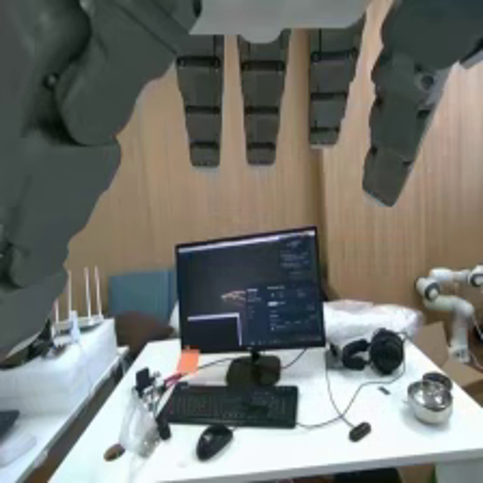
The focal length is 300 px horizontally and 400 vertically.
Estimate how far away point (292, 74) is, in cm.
269.3
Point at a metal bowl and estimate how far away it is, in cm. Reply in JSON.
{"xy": [430, 402], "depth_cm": 79.8}
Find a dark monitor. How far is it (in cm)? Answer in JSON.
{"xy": [255, 294], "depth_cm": 109.1}
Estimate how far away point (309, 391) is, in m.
0.980
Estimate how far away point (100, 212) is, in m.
2.856
